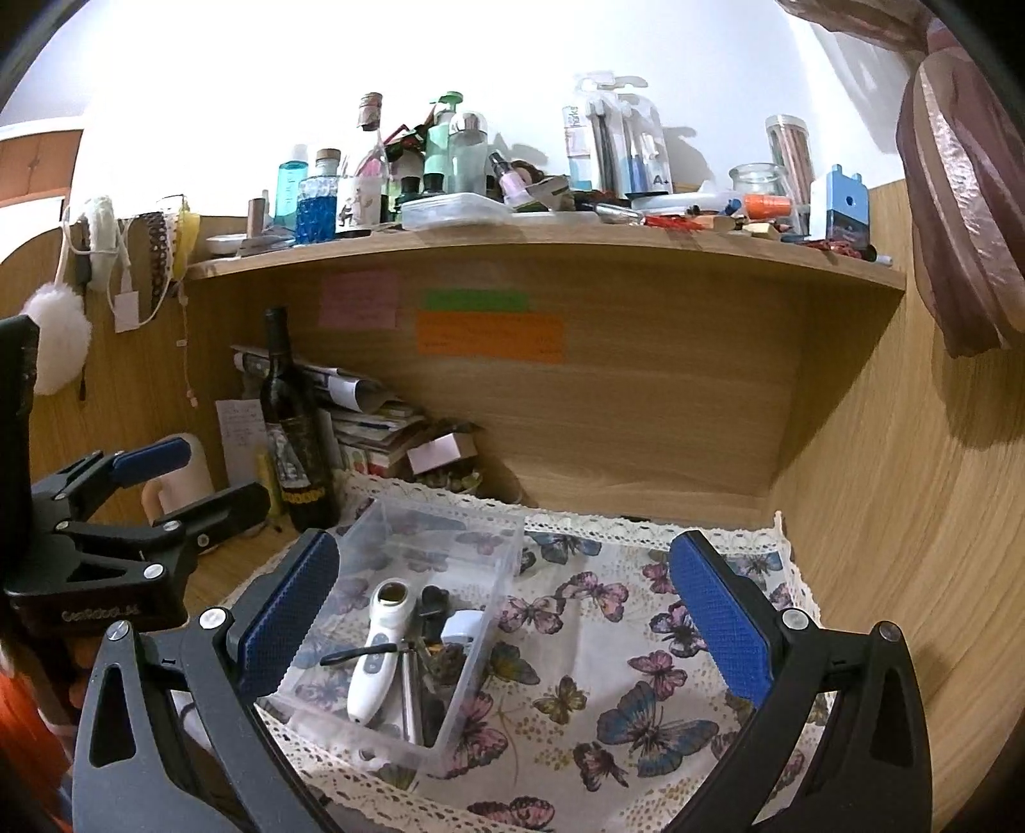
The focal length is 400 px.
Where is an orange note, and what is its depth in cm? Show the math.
Pixel: (521, 336)
Edges: (489, 356), (492, 313)
Span in the image = √((492 - 489)² + (356 - 313)²) = 43 px
Real span ≈ 5.8 cm
Depth = focal length · real span / span in the image = 400 · 5.8 / 43 = 54.0 cm
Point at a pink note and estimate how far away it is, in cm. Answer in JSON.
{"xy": [353, 299], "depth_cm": 55.0}
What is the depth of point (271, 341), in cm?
40.3
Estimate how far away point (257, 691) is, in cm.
5.3
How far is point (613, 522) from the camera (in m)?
0.464
